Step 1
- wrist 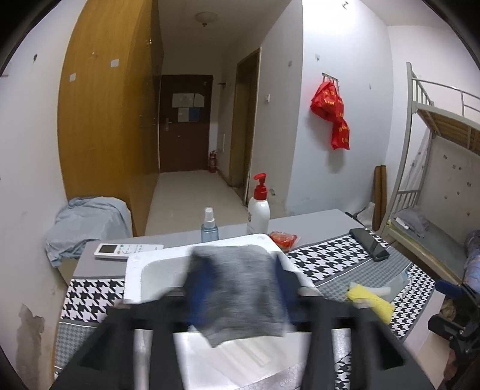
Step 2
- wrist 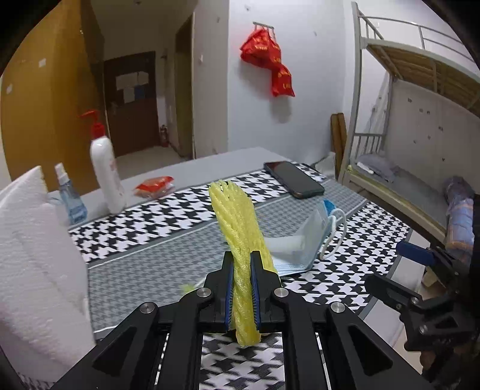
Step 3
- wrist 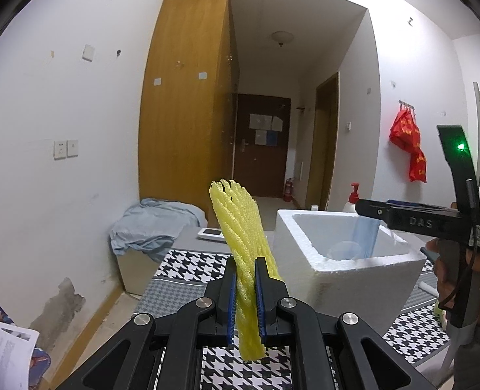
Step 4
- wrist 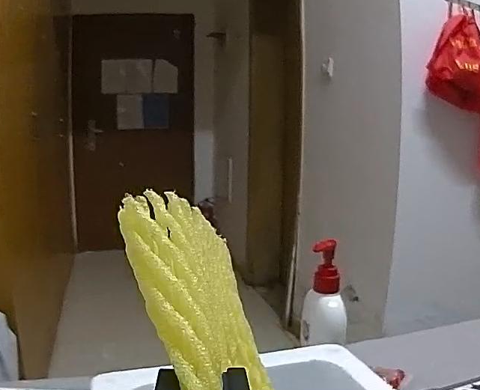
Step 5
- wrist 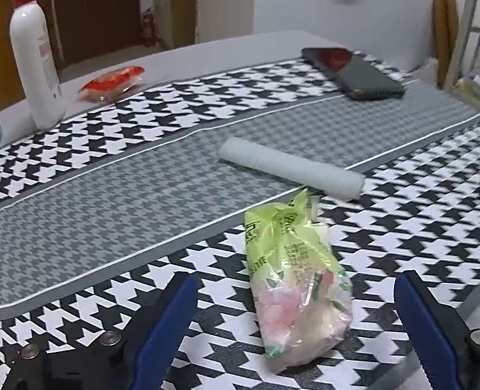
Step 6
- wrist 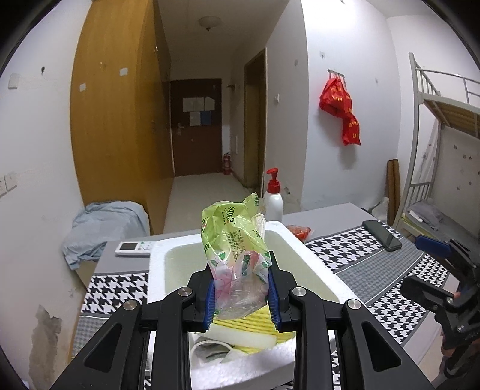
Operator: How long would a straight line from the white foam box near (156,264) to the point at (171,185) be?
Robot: approximately 3.07 m
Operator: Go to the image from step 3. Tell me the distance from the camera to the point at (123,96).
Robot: approximately 1.08 m
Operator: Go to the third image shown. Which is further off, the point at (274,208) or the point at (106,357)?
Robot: the point at (274,208)
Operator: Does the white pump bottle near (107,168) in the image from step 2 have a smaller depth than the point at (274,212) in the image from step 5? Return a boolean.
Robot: false
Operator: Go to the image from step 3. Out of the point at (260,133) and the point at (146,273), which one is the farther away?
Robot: the point at (260,133)
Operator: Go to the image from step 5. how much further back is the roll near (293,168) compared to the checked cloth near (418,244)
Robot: approximately 0.05 m
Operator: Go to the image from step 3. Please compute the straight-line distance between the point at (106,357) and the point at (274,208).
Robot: approximately 3.39 m
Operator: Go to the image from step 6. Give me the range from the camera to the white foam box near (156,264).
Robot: approximately 0.18 m
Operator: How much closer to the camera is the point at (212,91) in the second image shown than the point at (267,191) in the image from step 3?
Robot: 2.80 m
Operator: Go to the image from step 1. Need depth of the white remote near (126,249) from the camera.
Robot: approximately 0.38 m
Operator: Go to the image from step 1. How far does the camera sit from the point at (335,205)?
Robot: approximately 1.82 m
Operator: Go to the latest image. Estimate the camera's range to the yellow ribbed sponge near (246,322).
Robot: approximately 0.21 m
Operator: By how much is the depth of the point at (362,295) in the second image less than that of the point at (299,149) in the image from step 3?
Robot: 3.44 m
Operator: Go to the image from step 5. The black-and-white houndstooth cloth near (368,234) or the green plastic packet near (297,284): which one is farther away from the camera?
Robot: the black-and-white houndstooth cloth
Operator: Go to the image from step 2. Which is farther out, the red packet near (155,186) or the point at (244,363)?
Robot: the red packet near (155,186)
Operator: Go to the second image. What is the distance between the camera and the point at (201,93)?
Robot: approximately 1.50 m
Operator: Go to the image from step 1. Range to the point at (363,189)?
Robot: approximately 1.91 m
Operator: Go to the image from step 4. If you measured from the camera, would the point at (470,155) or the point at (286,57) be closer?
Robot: the point at (470,155)
